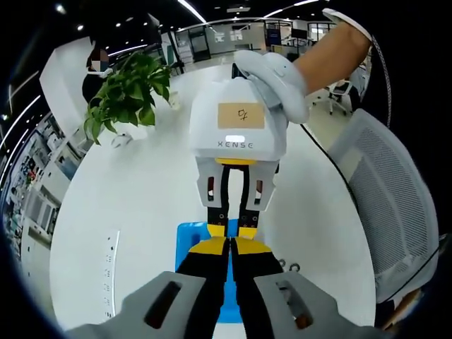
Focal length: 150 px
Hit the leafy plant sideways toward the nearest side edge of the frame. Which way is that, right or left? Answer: Left
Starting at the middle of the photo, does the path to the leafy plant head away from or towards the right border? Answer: Away from
